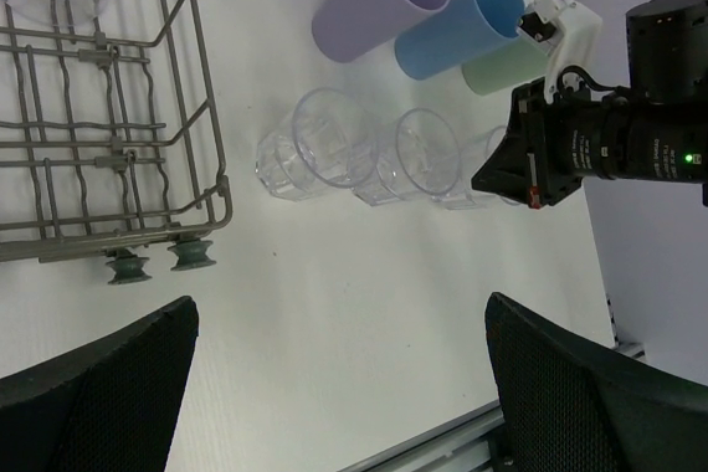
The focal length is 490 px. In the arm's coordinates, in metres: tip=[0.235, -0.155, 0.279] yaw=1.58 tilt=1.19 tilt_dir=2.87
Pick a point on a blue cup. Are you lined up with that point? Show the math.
Blue cup: at (477, 24)
Where the gripper would land if it went straight down: (140, 336)
Offset right in the picture ≈ 0.257 m
Offset up in the picture ≈ 0.296 m
Picture right, in the arm's axes = (cos(yaw), sin(yaw)) = (cos(1.58), sin(1.58)) = (-0.009, 1.000)
Picture up, in the arm's axes = (-sin(yaw), cos(yaw)) = (-1.000, -0.009)
Move = offset right · picture right + offset up · picture up = 0.257 · (-0.009, 1.000) + 0.296 · (-1.000, -0.009) = (-0.298, 0.254) m
Target = tip + move = (0.235, -0.155) + (-0.298, 0.254) = (-0.063, 0.099) m
Length of the move = √((-0.298)² + 0.254²) = 0.392 m
Lined up (within 0.02 m)? 0.392 ≥ 0.02, so no
